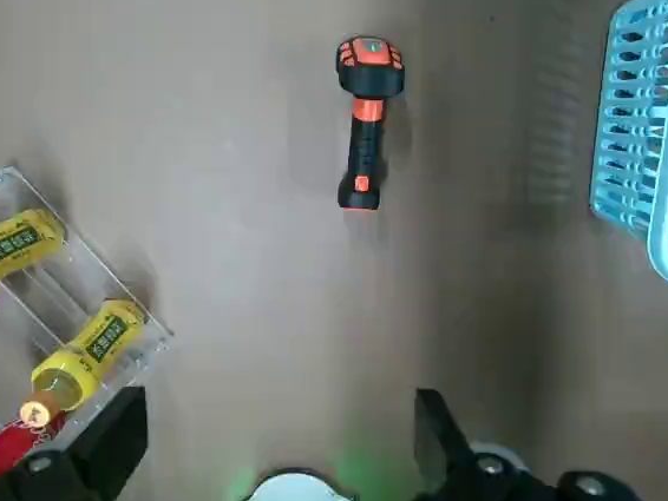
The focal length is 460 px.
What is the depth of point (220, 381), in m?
0.676
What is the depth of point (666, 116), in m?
0.439
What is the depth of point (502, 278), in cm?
62.4
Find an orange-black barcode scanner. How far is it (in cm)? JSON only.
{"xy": [369, 64], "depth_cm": 46.9}
